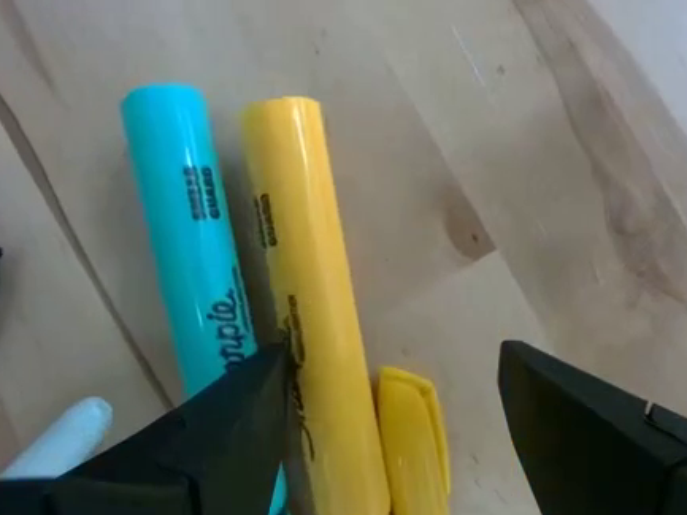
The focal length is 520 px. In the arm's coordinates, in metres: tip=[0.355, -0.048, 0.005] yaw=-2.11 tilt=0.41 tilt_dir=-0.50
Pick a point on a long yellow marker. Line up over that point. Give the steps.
Long yellow marker: pixel (299, 301)
Where the gripper would land: (403, 365)
Error right in the image ≈ -0.022 m
Error up in the image ≈ 0.014 m
Image right, in the arm's axes = (cos(yaw), sin(yaw)) = (cos(-2.11), sin(-2.11)) = (-0.513, -0.858)
Image up, in the arm's axes = (-sin(yaw), cos(yaw)) = (0.858, -0.513)
Move = error right * image right + error up * image up = -0.022 * (-0.513, -0.858) + 0.014 * (0.858, -0.513) = (0.023, 0.012) m
New position = tip + move = (0.355, -0.048) + (0.023, 0.012) = (0.378, -0.036) m
Distance to move = sqrt(0.023^2 + 0.012^2) = 0.026 m
Lined up before moving (within 0.02 m)? 0.026 >= 0.02, so no
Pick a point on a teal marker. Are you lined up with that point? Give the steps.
Teal marker: pixel (188, 238)
Where the gripper would land: (403, 365)
Error right in the image ≈ -0.045 m
Error up in the image ≈ 0.027 m
Image right, in the arm's axes = (cos(yaw), sin(yaw)) = (cos(-2.11), sin(-2.11)) = (-0.513, -0.858)
Image up, in the arm's axes = (-sin(yaw), cos(yaw)) = (0.858, -0.513)
Move = error right * image right + error up * image up = -0.045 * (-0.513, -0.858) + 0.027 * (0.858, -0.513) = (0.046, 0.025) m
New position = tip + move = (0.355, -0.048) + (0.046, 0.025) = (0.401, -0.023) m
Distance to move = sqrt(0.046^2 + 0.025^2) = 0.052 m
Lined up (within 0.02 m)? 0.052 >= 0.02, so no
